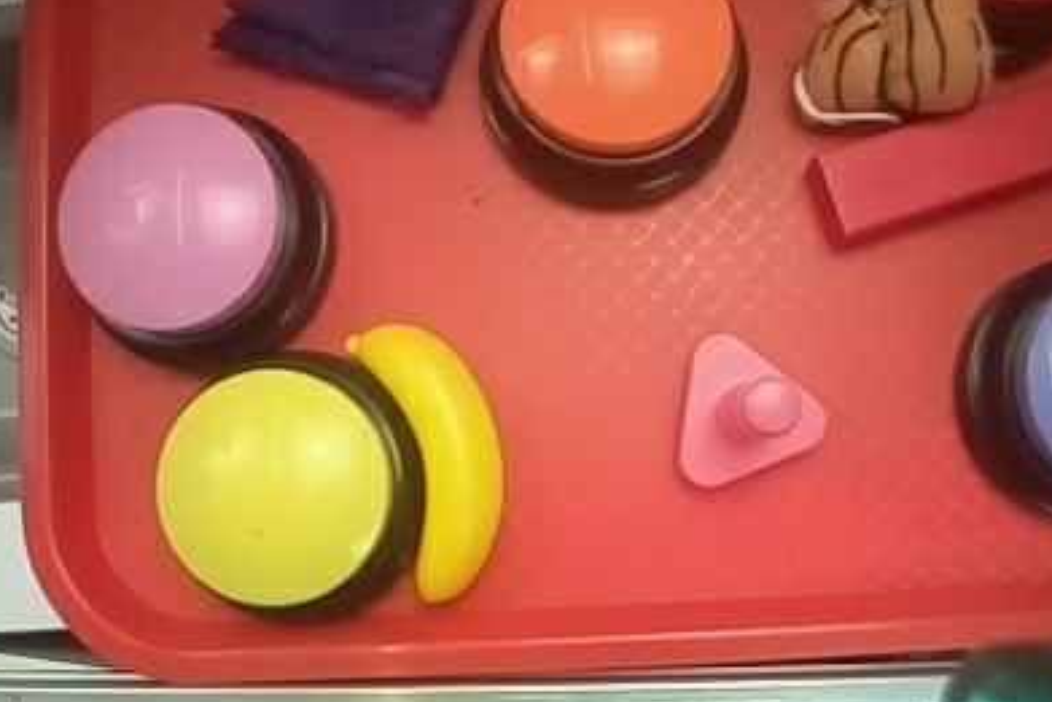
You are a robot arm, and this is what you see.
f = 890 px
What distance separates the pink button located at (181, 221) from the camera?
roughly 10.3 in
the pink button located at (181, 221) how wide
roughly 2.9 in
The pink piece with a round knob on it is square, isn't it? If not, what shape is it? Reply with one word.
Triangular
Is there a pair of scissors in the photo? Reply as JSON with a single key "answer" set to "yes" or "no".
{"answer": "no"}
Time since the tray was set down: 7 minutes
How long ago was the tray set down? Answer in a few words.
7 minutes ago
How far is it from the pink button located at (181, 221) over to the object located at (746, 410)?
roughly 6.9 in
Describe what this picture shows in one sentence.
A red tray holds several colourful round buttons with black bases, along with a yellow banana, a pink piece with a knob, a red block, a dark purple cloth and a striped brown object.
